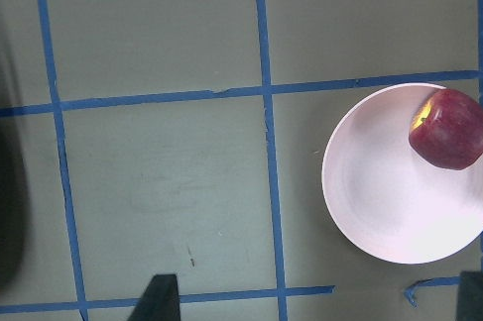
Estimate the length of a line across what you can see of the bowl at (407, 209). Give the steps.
True size: about 19.7 cm
Edge pixels: (342, 118), (480, 233)
Apparent size = sqrt((480 - 342)^2 + (233 - 118)^2) = 180 px
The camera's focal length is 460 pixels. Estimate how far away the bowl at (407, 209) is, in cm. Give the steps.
Distance from the camera = focal length * true size / apparent size = 460 * 19.7 / 180 = 50.3 cm
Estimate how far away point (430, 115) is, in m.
0.46
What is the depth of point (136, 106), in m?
0.52
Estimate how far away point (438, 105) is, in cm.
45.3
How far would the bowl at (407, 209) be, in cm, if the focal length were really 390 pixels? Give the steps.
Distance from the camera = focal length * true size / apparent size = 390 * 19.7 / 180 = 42.7 cm
